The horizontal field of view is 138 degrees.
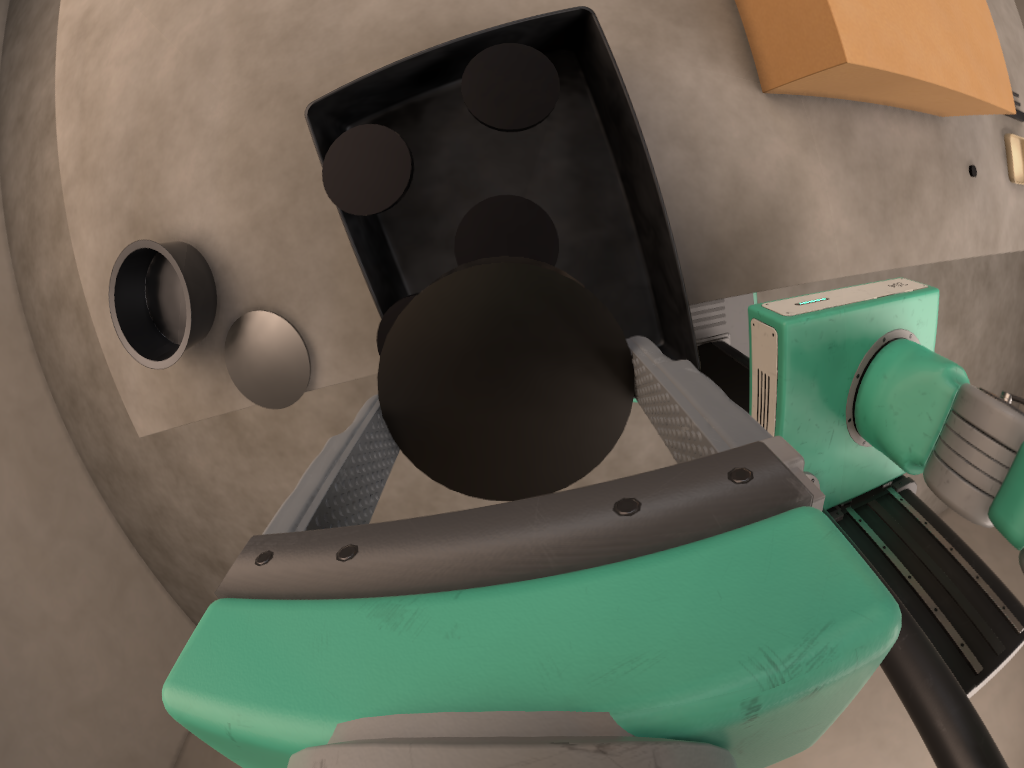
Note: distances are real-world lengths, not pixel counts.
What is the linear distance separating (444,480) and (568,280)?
3.93 inches

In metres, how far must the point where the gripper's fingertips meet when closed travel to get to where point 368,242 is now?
0.377

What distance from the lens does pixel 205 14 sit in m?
0.380

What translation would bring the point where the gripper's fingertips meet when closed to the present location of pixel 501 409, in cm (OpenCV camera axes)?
(-0.3, 0.7, -1.6)

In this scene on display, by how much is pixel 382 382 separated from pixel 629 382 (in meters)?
0.099

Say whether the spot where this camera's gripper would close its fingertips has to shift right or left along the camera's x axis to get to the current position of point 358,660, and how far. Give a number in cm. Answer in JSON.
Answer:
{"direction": "left", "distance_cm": 1.9}

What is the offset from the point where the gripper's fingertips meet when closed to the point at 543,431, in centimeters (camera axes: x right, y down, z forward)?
(1.4, 1.6, -1.2)

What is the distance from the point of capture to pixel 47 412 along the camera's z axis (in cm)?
140.4

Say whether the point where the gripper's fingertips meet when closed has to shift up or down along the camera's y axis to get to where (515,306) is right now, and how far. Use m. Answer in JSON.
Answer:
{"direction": "up", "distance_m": 0.031}

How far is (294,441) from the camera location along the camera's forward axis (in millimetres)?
1536

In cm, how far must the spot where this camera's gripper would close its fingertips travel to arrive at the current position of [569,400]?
3.0

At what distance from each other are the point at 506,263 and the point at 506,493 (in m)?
0.099

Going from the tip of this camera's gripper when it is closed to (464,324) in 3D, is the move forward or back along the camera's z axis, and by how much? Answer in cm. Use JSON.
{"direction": "back", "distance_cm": 2.9}

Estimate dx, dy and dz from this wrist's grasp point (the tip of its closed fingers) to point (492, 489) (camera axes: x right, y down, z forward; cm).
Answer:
(-0.7, 4.4, -0.1)

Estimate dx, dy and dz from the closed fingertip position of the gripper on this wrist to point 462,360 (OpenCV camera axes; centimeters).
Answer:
(-1.8, -1.2, -2.3)

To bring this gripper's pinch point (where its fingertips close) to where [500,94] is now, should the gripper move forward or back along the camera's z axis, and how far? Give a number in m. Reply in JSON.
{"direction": "forward", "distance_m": 0.175}

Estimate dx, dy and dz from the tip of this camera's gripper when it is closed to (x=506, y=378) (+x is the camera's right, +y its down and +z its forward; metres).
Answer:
(-0.001, -0.005, -0.020)

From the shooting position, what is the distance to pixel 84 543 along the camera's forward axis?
1473 millimetres

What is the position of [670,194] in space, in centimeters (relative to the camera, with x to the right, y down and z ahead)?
(22.2, -26.5, 52.8)

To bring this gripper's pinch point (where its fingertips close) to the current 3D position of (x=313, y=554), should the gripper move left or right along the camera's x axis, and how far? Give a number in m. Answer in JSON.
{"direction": "left", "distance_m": 0.037}
